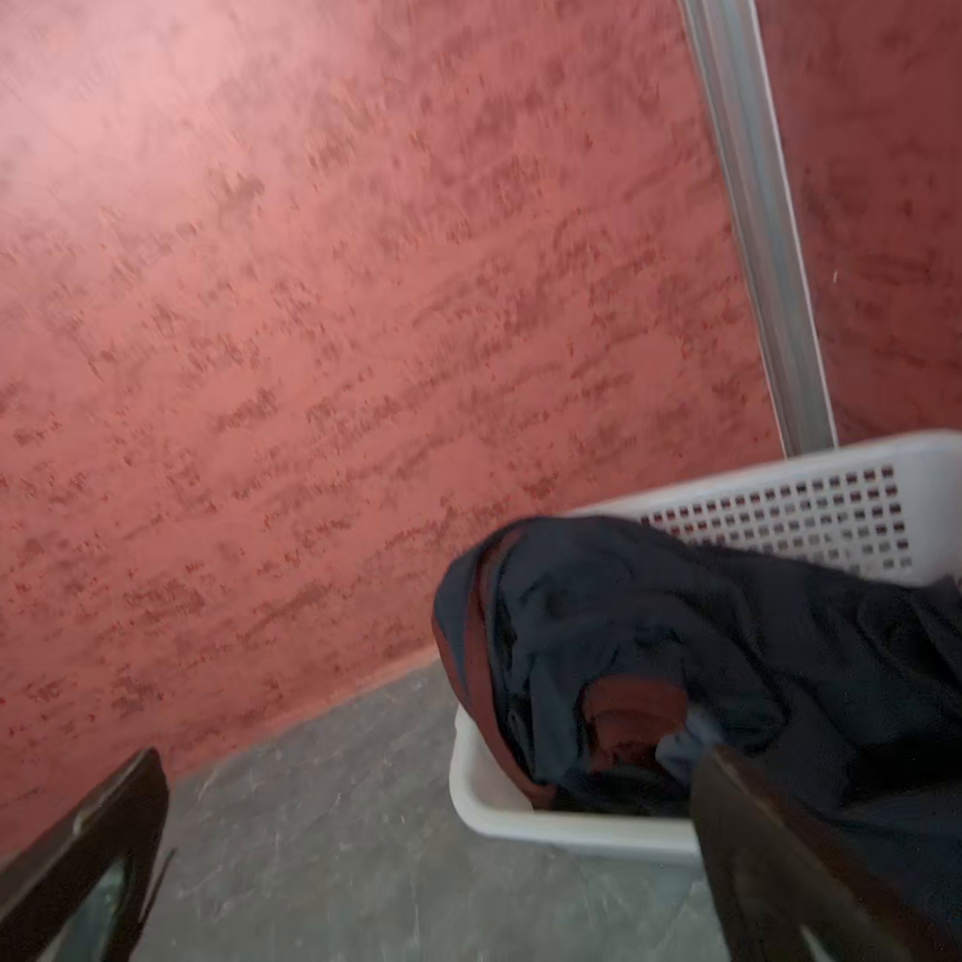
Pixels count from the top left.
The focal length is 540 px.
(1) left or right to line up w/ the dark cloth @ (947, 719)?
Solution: From what I can see, right.
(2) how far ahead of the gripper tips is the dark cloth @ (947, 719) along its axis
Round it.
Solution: 13 cm or so.
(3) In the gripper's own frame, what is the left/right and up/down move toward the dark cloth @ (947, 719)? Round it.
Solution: Go 27 cm to the right and 14 cm down.
